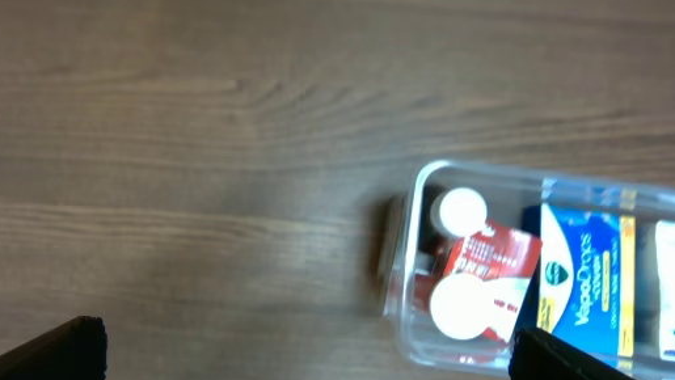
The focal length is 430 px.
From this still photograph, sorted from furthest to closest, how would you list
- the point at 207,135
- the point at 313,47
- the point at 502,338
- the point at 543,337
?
the point at 313,47
the point at 207,135
the point at 502,338
the point at 543,337

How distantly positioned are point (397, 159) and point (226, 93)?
0.536 feet

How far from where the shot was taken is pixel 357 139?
1.255 feet

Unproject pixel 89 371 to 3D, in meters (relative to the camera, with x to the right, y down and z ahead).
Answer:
(-0.052, 0.038, 0.085)

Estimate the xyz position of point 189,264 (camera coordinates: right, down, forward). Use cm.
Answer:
(-12.4, 6.2, 34.8)

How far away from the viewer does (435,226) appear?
0.270 metres

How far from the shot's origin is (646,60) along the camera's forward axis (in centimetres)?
43.2

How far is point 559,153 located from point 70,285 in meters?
0.443

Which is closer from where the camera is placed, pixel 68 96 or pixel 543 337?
pixel 543 337

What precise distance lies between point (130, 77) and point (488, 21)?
13.22 inches

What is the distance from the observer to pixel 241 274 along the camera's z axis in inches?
13.88

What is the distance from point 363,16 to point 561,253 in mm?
268

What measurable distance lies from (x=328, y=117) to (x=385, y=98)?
0.056 metres

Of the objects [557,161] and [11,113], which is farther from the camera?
[557,161]

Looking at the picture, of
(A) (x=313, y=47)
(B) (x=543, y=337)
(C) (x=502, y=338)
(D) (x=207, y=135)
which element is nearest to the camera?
(B) (x=543, y=337)

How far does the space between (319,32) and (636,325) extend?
0.363m

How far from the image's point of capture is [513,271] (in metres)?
0.345

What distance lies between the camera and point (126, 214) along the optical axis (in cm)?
34.6

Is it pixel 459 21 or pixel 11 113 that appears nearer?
pixel 11 113

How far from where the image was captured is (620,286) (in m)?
0.358

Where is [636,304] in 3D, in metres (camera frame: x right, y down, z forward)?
(0.242, 0.093, 0.360)

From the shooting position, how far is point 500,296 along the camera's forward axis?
34.1 centimetres

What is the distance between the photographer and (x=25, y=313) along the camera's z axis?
0.325 m
